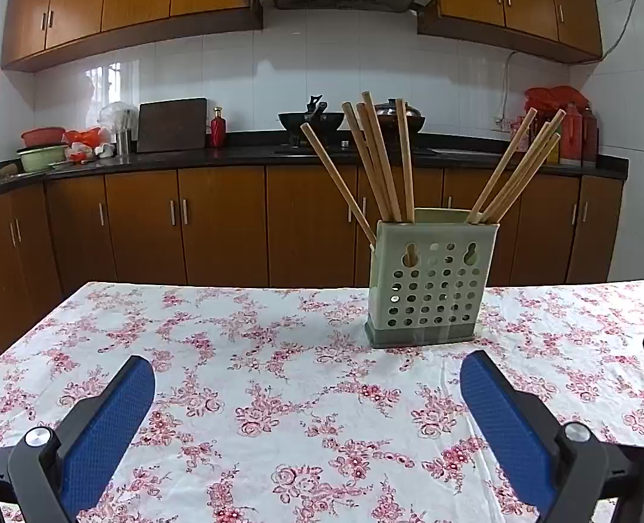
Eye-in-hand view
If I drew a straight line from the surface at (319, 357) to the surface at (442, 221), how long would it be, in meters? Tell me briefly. roughly 0.20 meters
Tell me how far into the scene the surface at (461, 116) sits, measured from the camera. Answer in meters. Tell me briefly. 1.95 meters from the camera.
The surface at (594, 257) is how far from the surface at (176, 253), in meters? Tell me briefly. They're about 2.18 meters apart.
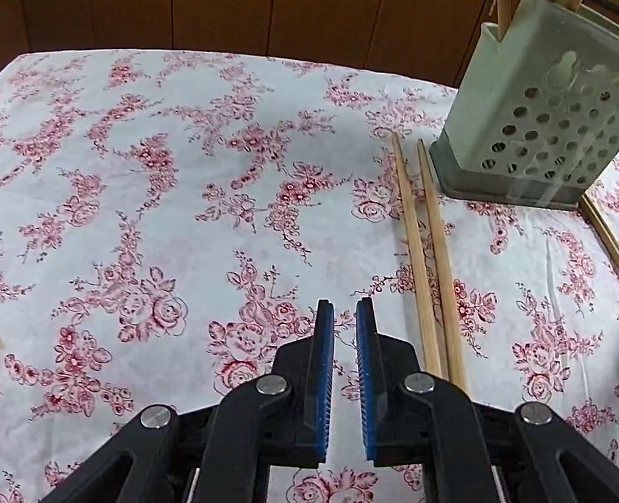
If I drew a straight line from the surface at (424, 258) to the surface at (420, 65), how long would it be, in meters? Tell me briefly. roughly 1.35 meters
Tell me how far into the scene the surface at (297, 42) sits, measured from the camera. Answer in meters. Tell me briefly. 1.24 meters from the camera.
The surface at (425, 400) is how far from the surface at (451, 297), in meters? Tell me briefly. They're about 0.12 meters apart.
